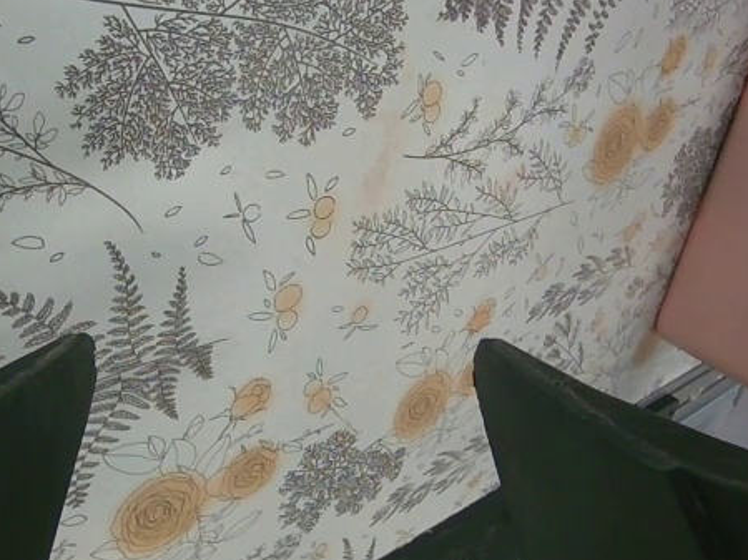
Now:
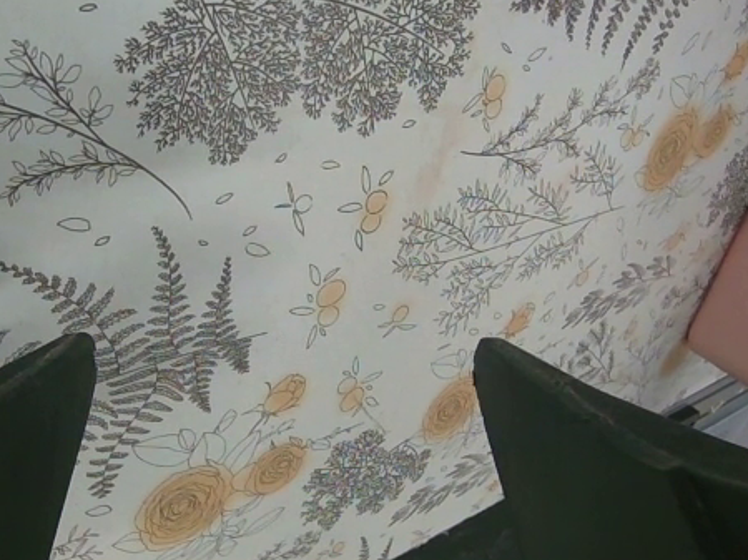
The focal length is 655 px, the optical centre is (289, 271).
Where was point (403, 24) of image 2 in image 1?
[333, 38]
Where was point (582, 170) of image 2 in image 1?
[528, 167]
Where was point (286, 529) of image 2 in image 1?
[265, 532]
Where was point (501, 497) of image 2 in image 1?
[483, 494]
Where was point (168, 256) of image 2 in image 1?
[123, 269]
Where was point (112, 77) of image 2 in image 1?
[54, 102]
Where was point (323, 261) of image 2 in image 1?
[277, 267]
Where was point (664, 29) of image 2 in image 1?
[594, 29]
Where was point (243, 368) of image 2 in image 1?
[207, 374]
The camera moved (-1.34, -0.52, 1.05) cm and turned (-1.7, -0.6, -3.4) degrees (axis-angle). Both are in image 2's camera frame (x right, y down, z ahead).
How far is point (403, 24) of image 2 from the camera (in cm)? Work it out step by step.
Same point in image 1: (333, 38)
Lens distortion: small
Without the rotation = (333, 38) rotated by (1.7, 0.6, 3.4) degrees = (355, 19)
Parallax in x = 355 - 403 = -48 px
Pixels from centre = 355 - 289 = 66 px
Depth = (focal length * move right - pixels from centre * move ahead) / parallax = (655 * (-1.34) - 66 * 1.05) / (-48) = (-877.7 - 69.3) / (-48) = -947 / (-48) = 19.7 cm
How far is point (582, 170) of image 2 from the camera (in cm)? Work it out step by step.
Same point in image 1: (528, 167)
Lens distortion: small
Without the rotation = (528, 167) rotated by (1.7, 0.6, 3.4) degrees = (543, 161)
Parallax in x = 543 - 582 = -39 px
Pixels from centre = 543 - 289 = 254 px
Depth = (focal length * move right - pixels from centre * move ahead) / parallax = (655 * (-1.34) - 254 * 1.05) / (-39) = (-877.7 - 266.7) / (-39) = -1144.4 / (-39) = 29.3 cm
